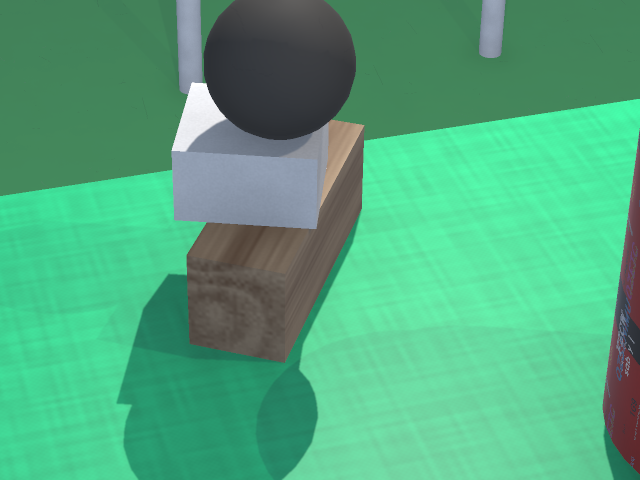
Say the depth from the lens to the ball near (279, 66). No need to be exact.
484 millimetres
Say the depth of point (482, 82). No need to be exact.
2190 millimetres
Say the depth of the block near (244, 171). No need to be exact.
509 millimetres
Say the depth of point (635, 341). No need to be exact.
459 millimetres
